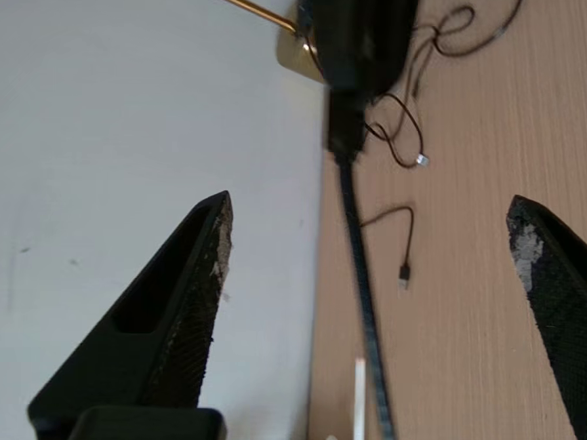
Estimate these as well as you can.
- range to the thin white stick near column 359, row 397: 19.7 inches.
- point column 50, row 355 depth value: 18.6 inches.
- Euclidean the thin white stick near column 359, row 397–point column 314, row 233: 10.3 inches.
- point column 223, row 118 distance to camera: 25.1 inches.
